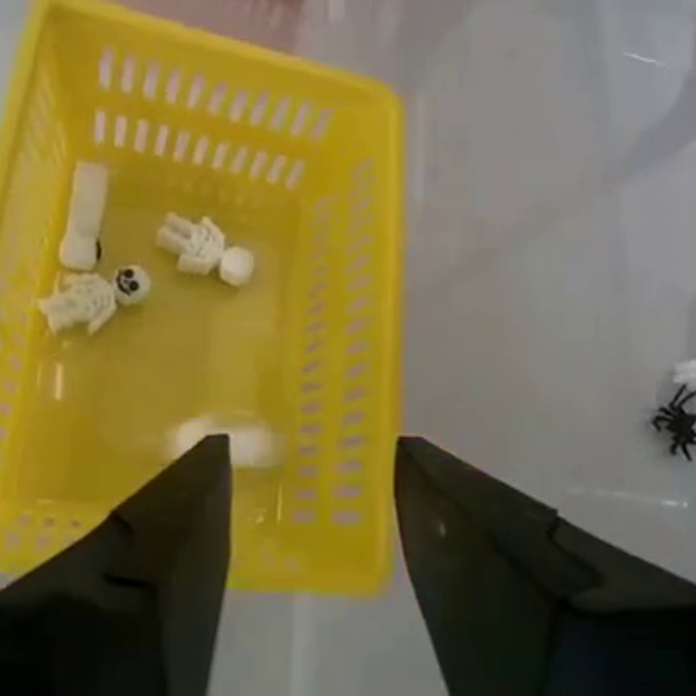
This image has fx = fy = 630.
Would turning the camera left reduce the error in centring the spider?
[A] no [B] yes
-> A
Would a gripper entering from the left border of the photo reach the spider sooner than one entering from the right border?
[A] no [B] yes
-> A
